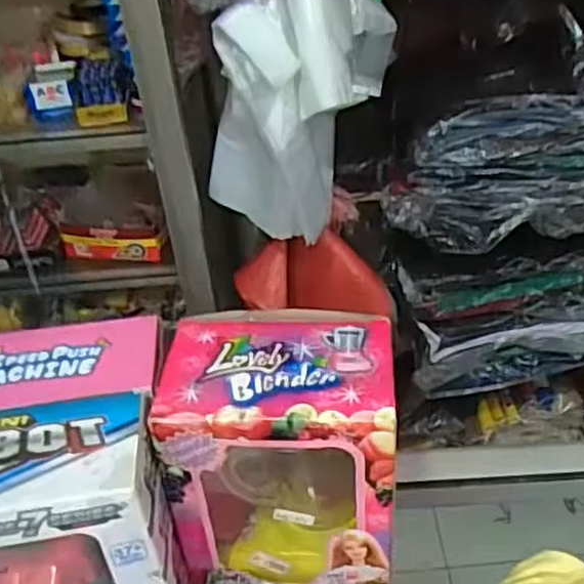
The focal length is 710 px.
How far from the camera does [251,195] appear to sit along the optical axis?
1.03 m

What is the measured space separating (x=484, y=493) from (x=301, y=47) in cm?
116.0

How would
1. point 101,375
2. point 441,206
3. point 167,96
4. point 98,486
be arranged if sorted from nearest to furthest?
point 98,486 < point 101,375 < point 167,96 < point 441,206

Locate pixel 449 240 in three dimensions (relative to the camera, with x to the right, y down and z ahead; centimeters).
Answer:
(24.3, -7.9, 108.8)

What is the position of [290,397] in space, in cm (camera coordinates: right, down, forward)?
(-0.1, 4.7, 31.4)

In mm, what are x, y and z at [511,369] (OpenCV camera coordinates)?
(391, 137, 1235)

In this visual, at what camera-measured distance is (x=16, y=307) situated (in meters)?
1.34

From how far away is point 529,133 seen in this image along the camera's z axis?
1003 mm

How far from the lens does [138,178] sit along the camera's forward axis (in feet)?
3.91

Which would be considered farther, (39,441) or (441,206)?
(441,206)

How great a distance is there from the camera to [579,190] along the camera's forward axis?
3.437 ft

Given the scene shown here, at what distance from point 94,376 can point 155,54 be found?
24.70 inches

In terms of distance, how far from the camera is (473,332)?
1.21 metres

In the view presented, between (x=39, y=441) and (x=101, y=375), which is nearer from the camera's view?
(x=39, y=441)

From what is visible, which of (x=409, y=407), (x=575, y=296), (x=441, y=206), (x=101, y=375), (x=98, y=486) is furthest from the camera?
(x=409, y=407)

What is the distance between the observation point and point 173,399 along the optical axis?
319 millimetres

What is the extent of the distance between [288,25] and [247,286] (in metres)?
0.38

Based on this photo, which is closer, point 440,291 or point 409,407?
point 440,291

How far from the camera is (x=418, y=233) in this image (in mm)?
1105

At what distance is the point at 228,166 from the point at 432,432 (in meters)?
0.72

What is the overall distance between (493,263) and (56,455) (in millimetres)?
977

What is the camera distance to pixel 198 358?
1.119 ft
